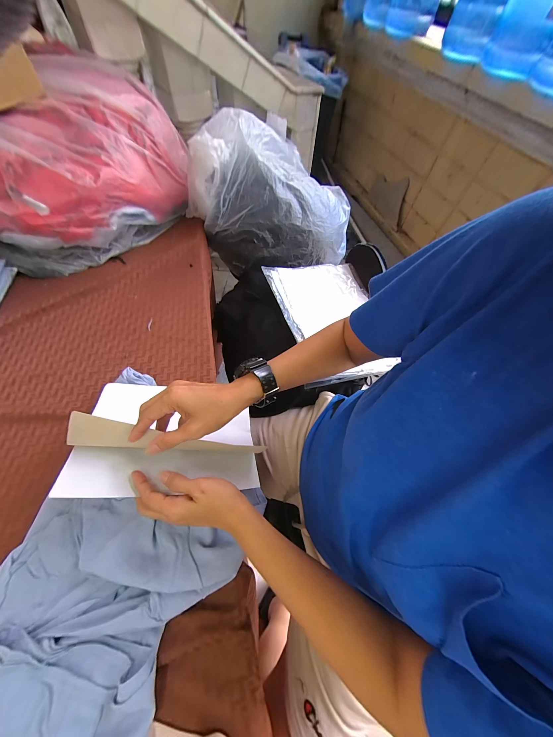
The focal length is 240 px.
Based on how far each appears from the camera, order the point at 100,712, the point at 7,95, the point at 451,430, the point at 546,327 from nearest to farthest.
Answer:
the point at 546,327
the point at 451,430
the point at 100,712
the point at 7,95

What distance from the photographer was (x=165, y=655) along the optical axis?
28.8cm

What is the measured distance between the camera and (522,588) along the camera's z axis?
16.2 centimetres

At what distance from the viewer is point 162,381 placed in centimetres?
47.7

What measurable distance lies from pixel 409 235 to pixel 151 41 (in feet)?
5.22

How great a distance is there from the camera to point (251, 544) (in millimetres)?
281

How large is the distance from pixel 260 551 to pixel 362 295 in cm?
58.1

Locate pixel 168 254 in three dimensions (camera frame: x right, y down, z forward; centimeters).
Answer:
(-28.7, -30.3, 63.5)

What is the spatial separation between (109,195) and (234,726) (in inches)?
33.77

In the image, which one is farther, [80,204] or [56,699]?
[80,204]

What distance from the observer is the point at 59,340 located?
50.1 cm

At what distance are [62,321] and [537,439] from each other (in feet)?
2.45

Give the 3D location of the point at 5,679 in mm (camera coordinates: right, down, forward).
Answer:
(-288, 330, 253)

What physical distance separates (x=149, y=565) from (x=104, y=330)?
456mm

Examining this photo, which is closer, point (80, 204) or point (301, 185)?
point (80, 204)

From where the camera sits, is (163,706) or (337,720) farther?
(337,720)

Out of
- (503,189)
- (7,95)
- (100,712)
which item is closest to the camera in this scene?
(100,712)

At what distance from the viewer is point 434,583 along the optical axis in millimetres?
205

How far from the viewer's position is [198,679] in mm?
291

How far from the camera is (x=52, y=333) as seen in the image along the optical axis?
508 mm

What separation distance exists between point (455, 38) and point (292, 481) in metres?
1.94

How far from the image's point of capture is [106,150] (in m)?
0.49

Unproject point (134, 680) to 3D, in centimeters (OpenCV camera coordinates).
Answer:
(-15.3, 33.7, 25.7)
